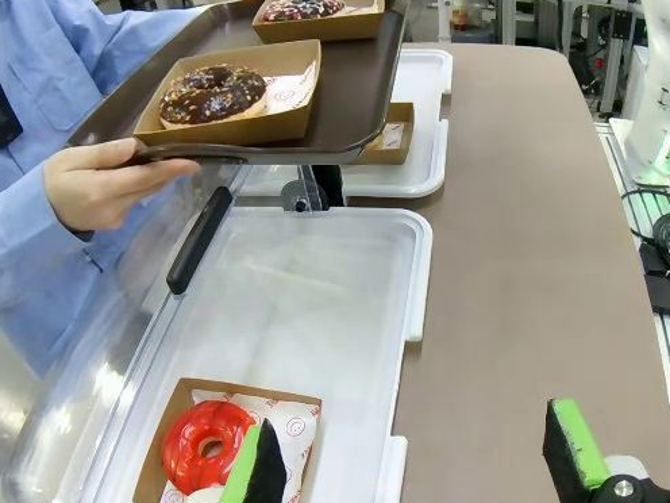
Question: Give me the range from the camera to the red donut at [208, 442].
Answer: From where the picture was taken, the red donut at [208, 442] is about 38.6 cm away.

Question: Assess if the point at [450, 191] is at a larger distance from the camera than the point at [584, 364]. (Y/N)
Answer: Y

Question: How far is the point at [431, 200] from where the picture was taken?
Answer: The depth at the point at [431, 200] is 63.8 cm.

Question: Range to the point at [288, 262]?
Answer: Seen from the camera, the point at [288, 262] lies at a depth of 55.4 cm.

Question: Find the depth of the point at [15, 68].
Answer: The point at [15, 68] lies at roughly 45.8 cm from the camera.

Question: In this picture, how far from the camera is the point at [142, 299]?
Answer: The camera's distance to the point at [142, 299] comes out to 53.0 cm.

Question: Straight-line distance, the red donut at [208, 442] to the point at [584, 364]?
Answer: The red donut at [208, 442] and the point at [584, 364] sit about 36.8 cm from each other.

Question: Distance of the point at [233, 327] from the lens?
Answer: The depth at the point at [233, 327] is 49.0 cm.

